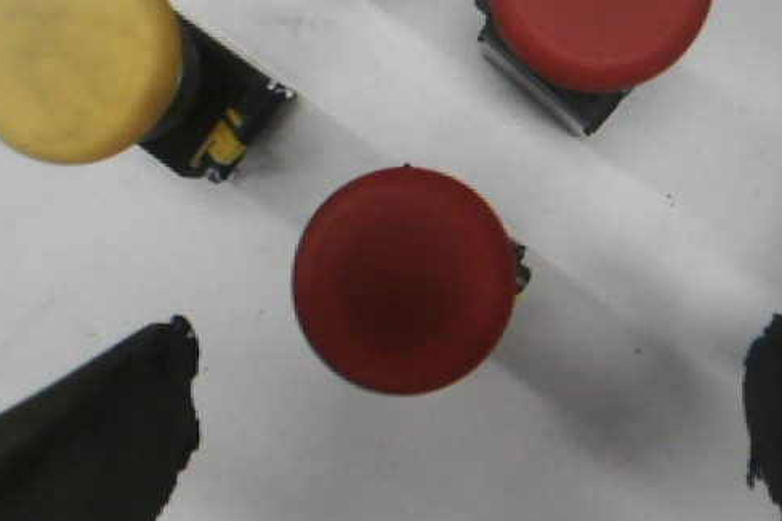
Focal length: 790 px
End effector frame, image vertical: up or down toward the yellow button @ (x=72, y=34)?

up

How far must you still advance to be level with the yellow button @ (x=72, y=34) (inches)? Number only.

1.6

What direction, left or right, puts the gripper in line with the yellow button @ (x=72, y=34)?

left

